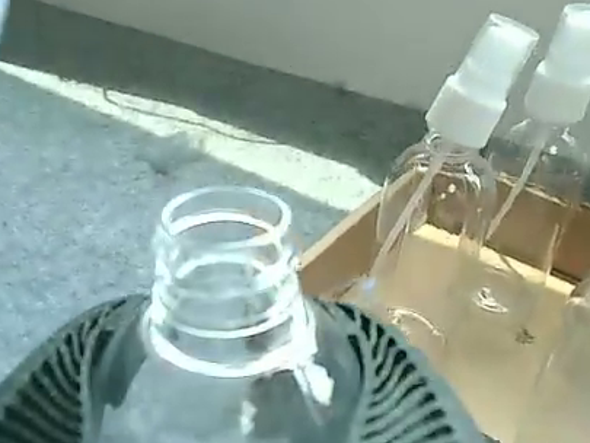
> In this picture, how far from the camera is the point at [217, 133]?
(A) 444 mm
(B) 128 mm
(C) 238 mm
(A)
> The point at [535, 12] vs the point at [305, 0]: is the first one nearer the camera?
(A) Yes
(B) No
(A)
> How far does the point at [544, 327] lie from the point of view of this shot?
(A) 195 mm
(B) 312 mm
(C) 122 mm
(B)
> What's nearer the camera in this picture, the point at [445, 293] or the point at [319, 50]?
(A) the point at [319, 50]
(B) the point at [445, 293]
(B)
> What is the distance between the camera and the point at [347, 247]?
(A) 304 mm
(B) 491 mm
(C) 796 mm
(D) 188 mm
(A)
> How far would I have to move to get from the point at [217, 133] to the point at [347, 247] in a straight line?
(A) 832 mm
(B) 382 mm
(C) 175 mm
(C)
